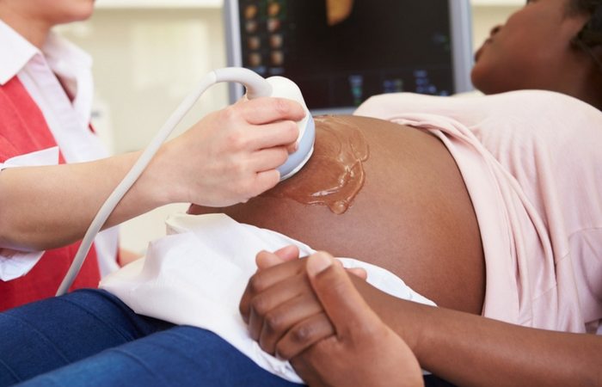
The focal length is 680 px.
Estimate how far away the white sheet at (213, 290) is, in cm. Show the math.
Opposite edges: (172, 216), (435, 305)
Real size ≈ 28.8 cm
Size in the image = √((435 − 172)² + (305 − 216)²) = 278 px
Depth = focal length × real size ÷ size in the image = 680 × 28.8 ÷ 278 = 70.4 cm
